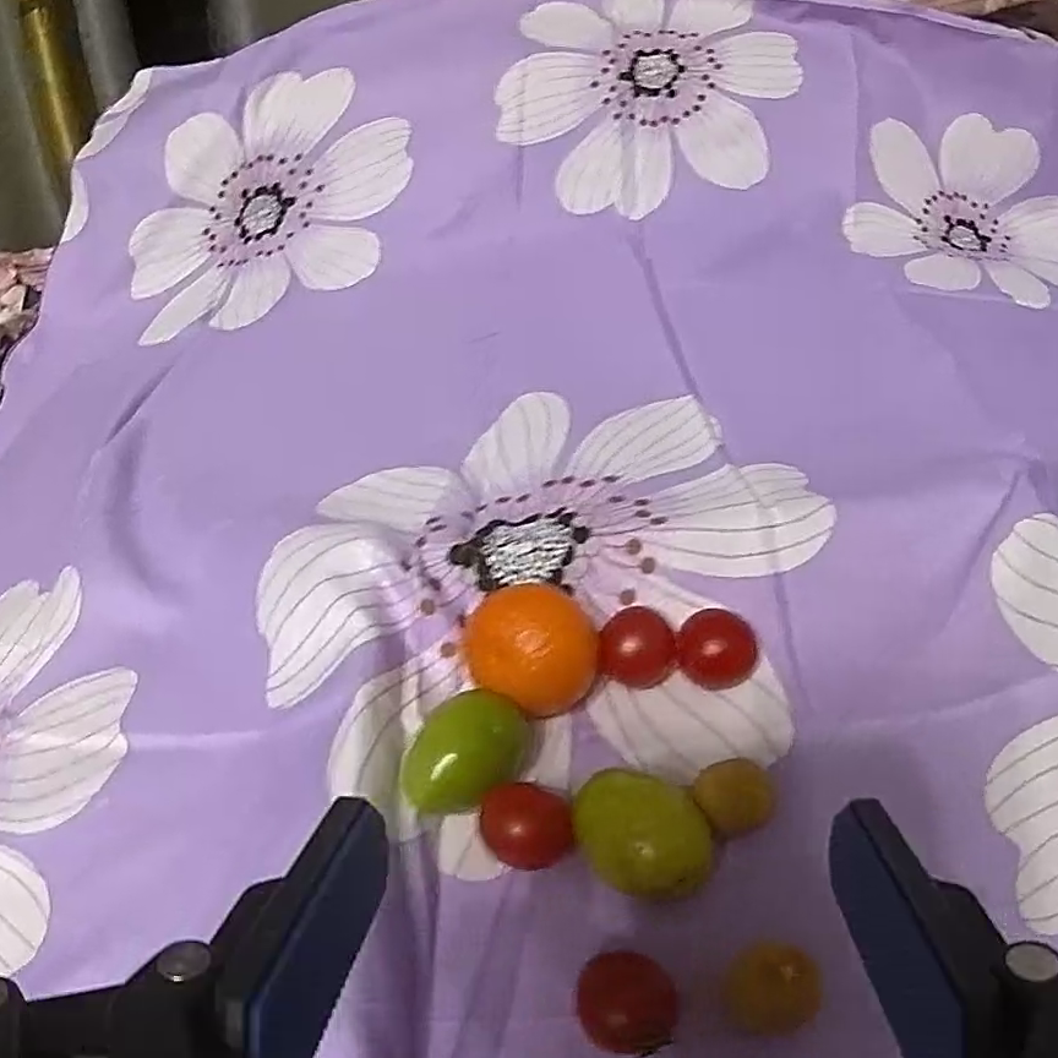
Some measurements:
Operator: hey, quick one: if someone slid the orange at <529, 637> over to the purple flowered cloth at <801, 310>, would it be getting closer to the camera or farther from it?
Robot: farther
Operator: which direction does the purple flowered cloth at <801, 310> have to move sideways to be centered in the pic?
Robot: left
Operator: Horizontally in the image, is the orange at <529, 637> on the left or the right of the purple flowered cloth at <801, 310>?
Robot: left
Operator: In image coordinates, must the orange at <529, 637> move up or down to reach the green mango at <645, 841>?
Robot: down
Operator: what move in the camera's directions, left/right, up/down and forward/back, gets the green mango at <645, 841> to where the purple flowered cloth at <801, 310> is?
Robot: right 11.1cm, up 25.9cm, forward 24.4cm
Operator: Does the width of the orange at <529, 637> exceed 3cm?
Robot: yes
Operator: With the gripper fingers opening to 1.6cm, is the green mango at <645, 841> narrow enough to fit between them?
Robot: no
